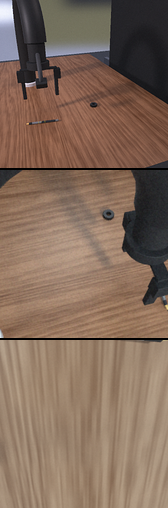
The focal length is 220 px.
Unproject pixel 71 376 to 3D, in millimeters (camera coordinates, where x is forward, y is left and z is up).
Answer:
(158, 9, 35)

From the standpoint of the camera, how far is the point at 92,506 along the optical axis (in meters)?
0.23

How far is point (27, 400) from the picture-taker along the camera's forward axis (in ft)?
0.54

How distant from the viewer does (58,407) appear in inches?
6.66

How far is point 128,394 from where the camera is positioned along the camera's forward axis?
0.550 ft

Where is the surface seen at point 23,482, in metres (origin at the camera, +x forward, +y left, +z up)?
(0.205, 0.057, -0.055)

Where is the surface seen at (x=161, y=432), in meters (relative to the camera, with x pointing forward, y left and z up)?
(0.187, -0.064, -0.007)

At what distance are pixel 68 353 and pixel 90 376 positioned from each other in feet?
0.08

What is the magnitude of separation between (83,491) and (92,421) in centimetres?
7.7

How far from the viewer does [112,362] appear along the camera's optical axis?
0.508 feet

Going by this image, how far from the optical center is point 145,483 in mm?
214

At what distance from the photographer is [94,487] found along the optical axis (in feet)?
0.70

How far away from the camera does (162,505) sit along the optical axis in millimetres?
231

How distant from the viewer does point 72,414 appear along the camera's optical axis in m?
0.17
